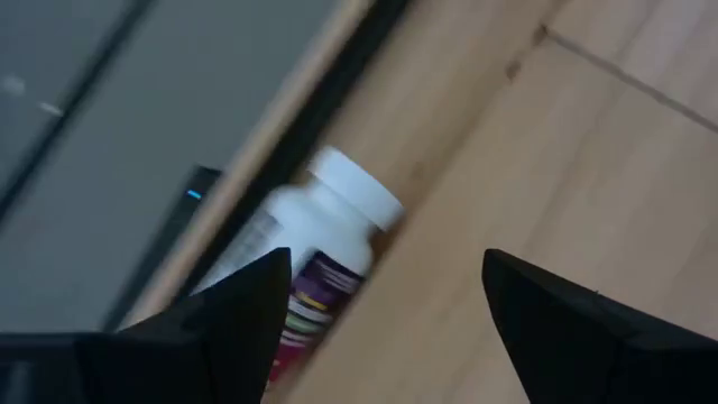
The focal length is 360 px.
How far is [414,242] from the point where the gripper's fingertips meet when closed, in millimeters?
79

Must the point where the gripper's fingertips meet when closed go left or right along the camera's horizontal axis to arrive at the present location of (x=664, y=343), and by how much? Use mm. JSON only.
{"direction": "right", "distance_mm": 37}

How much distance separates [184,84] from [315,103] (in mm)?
1142

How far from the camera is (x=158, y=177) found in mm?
1142

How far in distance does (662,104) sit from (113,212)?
134.6cm

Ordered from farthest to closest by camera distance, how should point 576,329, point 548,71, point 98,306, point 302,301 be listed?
point 98,306, point 548,71, point 302,301, point 576,329

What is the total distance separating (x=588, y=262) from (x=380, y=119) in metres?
0.136

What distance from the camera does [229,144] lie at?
3.723ft

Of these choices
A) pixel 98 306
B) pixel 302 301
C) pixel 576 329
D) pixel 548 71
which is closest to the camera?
pixel 576 329

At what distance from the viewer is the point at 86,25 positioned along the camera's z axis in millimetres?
1205

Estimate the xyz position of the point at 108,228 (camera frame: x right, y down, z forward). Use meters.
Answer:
(-0.804, 0.073, 1.141)

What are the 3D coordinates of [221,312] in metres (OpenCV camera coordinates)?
(-0.026, 0.020, 0.066)

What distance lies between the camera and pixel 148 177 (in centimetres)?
114.4

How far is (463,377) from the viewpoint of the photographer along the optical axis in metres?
0.177

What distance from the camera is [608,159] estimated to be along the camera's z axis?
18.4 centimetres

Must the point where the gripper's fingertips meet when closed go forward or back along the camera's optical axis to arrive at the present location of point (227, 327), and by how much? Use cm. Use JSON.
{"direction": "back", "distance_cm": 4.5}

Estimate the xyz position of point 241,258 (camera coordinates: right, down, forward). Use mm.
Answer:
(-57, 26, 174)

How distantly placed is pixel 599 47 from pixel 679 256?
0.391 feet

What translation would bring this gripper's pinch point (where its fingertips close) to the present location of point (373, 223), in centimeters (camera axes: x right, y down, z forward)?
(-0.4, -1.0, 7.6)

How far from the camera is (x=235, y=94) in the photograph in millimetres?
1149

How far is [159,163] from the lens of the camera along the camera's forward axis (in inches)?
45.11

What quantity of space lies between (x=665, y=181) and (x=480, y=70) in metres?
0.111

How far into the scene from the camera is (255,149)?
0.217 meters

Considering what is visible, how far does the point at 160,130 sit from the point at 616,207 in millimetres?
1267

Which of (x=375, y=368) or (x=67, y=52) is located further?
(x=67, y=52)

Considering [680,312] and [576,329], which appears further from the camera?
[680,312]

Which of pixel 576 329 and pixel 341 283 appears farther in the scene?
pixel 341 283
